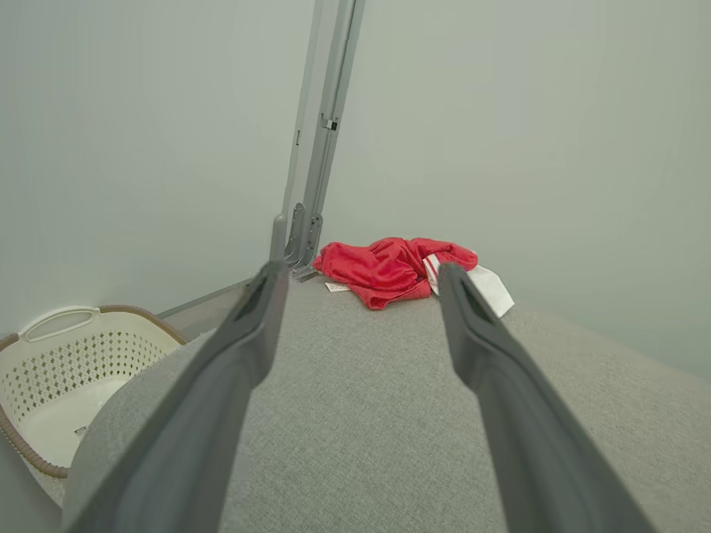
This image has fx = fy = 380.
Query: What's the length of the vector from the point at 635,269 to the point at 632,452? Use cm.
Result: Best guess: 53.7 centimetres.
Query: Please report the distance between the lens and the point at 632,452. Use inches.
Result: 11.9 inches, roughly.
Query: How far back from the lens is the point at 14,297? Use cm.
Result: Looks like 52.2 centimetres.
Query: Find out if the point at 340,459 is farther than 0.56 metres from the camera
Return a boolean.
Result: false
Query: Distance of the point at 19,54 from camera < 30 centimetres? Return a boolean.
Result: false
